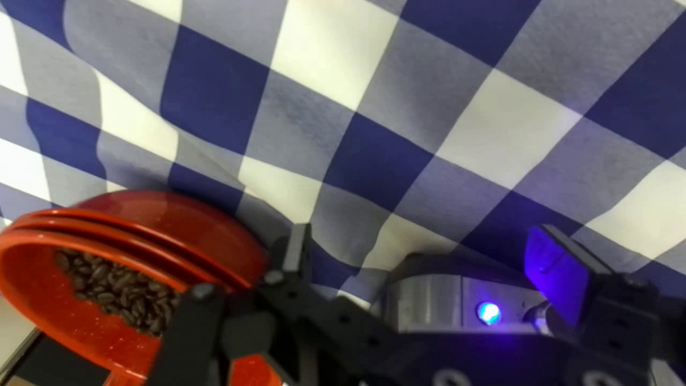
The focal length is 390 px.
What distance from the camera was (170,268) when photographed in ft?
0.537

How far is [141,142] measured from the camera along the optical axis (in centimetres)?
21.0

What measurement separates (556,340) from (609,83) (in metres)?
0.102

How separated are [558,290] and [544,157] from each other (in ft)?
0.195

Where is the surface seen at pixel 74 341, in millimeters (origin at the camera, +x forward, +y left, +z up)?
(257, 176, -96)

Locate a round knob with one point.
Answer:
[540,318]

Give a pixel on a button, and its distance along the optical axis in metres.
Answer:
[488, 312], 0.184 metres

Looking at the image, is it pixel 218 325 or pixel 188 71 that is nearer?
pixel 218 325

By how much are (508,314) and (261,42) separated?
0.163 metres

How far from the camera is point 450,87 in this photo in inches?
6.19

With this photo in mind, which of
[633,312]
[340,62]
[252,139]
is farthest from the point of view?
[252,139]

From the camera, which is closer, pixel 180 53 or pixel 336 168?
pixel 180 53

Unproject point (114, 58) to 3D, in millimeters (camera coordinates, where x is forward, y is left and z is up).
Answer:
(171, 100, 59)

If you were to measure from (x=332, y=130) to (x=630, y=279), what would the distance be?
4.83 inches

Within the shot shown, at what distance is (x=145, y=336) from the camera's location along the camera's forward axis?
0.919ft

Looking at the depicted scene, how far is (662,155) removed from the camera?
15.7 cm

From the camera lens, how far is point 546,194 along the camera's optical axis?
179 mm

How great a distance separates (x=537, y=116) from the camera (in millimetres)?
158

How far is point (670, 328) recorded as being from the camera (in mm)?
113
